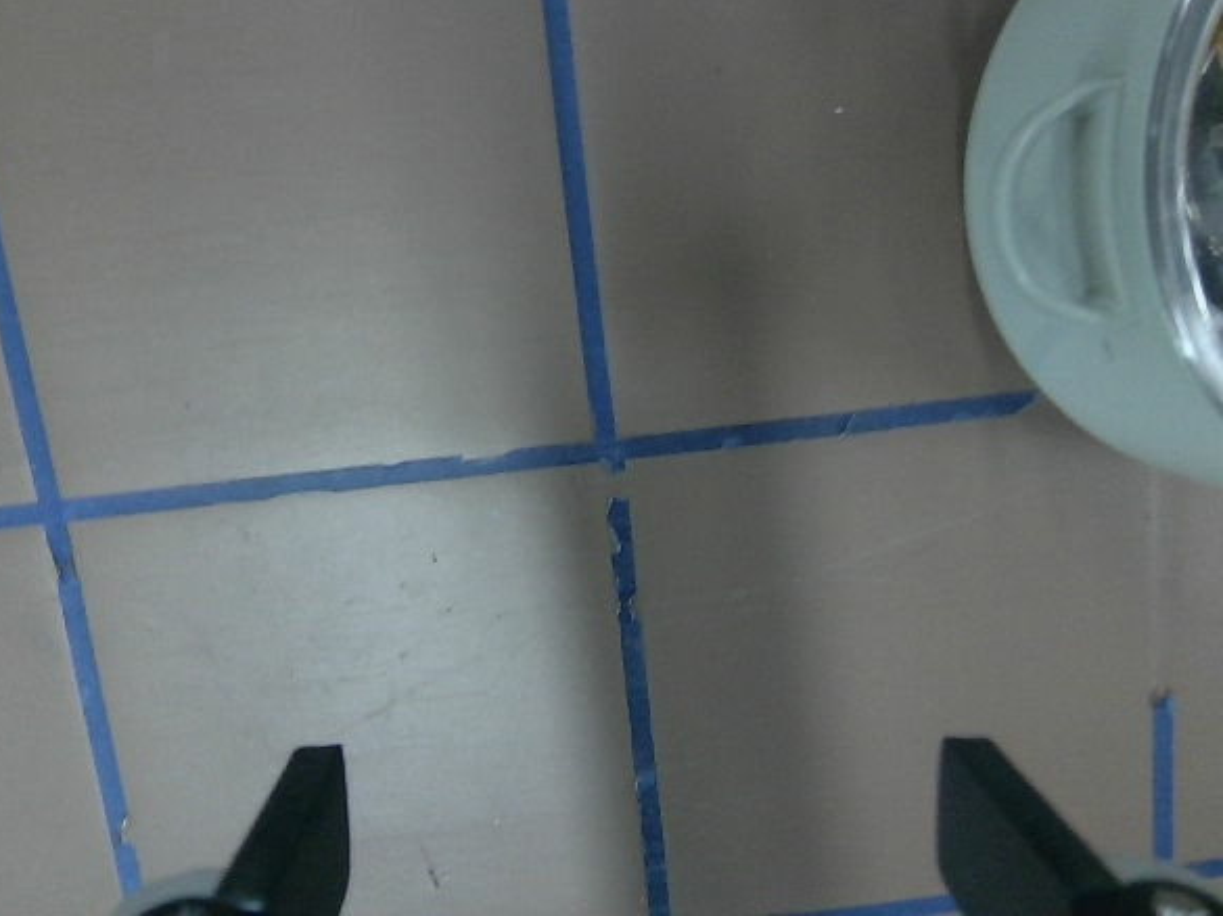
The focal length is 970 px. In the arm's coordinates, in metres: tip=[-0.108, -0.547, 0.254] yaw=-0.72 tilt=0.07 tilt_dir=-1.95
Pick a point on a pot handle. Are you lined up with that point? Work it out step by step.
Pot handle: at (1094, 293)
Going straight down, the gripper lands at: (575, 449)
Error right in the image ≈ 0.174 m
Error up in the image ≈ 0.069 m
Image right, in the arm's axes = (cos(yaw), sin(yaw)) = (cos(-0.72), sin(-0.72)) = (0.752, -0.659)
Image up, in the arm's axes = (-sin(yaw), cos(yaw)) = (0.659, 0.752)
Move = error right · image right + error up · image up = 0.174 · (0.752, -0.659) + 0.069 · (0.659, 0.752) = (0.176, -0.063) m
Goal = tip + move = (-0.108, -0.547) + (0.176, -0.063) = (0.068, -0.610) m
Length of the move = √(0.176² + (-0.063)²) = 0.187 m
Lined up (within 0.02 m)? 0.187 ≥ 0.02, so no
